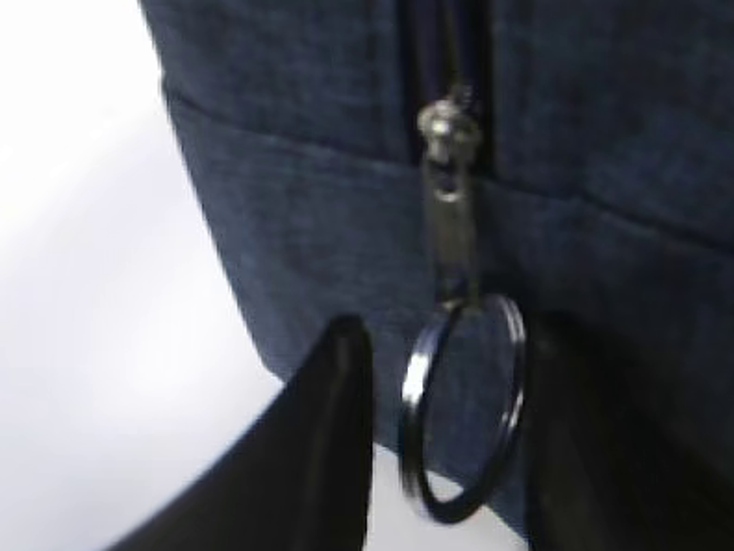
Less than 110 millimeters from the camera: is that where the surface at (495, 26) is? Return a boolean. True
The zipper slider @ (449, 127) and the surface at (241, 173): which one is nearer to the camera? The zipper slider @ (449, 127).
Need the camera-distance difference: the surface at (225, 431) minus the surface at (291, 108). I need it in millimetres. 97 millimeters.
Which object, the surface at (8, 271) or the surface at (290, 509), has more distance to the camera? The surface at (8, 271).
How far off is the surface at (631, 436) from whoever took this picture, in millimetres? 87 millimeters.
